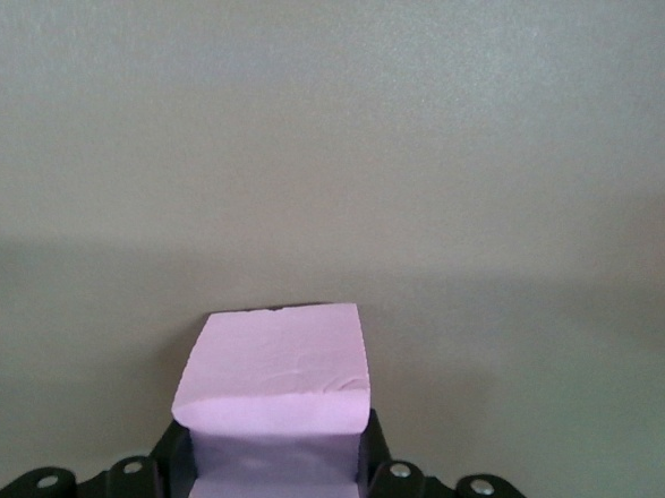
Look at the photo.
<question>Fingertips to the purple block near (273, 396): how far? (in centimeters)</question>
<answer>4.0</answer>
